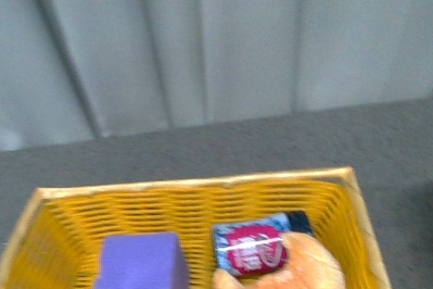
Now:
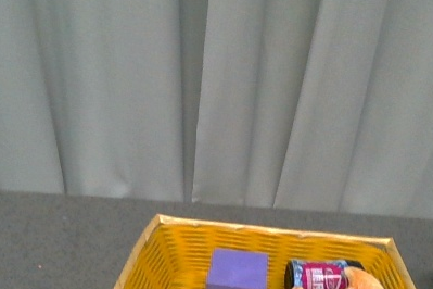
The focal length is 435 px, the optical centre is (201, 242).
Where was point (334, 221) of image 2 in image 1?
[287, 129]
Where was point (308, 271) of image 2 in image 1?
[235, 242]
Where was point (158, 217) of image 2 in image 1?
[41, 192]
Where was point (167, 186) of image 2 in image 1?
[67, 125]
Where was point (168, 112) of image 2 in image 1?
[26, 30]
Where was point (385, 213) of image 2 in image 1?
[355, 103]
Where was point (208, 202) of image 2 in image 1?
[125, 134]
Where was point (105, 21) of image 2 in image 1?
out of view
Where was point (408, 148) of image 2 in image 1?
[375, 10]
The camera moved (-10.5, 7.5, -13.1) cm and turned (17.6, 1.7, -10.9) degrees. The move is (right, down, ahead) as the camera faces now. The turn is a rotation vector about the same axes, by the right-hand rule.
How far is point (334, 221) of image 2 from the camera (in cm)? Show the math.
Same point in image 1: (287, 129)
Lens distortion: small
Corrected for the turn = (287, 129) rotated by (-17.6, -1.7, 10.9) degrees = (278, 281)
Parallax in y = 281 - 221 = 60 px
Pixels from centre = 281 - 242 = 39 px
Depth = (focal length * move down - pixels from centre * move ahead) / parallax = (435 * 7.5 - 39 * (-13.1)) / 60 = (3262.5 - (-510.9)) / 60 = 3773.4 / 60 = 62.9 cm
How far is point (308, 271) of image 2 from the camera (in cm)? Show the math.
Same point in image 1: (235, 242)
Lens distortion: small
Corrected for the turn = (235, 242) rotated by (-17.6, -1.7, 10.9) degrees = (210, 385)
Parallax in y = 385 - 271 = 114 px
Pixels from centre = 385 - 242 = 143 px
Depth = (focal length * move down - pixels from centre * move ahead) / parallax = (435 * 7.5 - 143 * (-13.1)) / 114 = (3262.5 - (-1873.3)) / 114 = 5135.8 / 114 = 45.1 cm
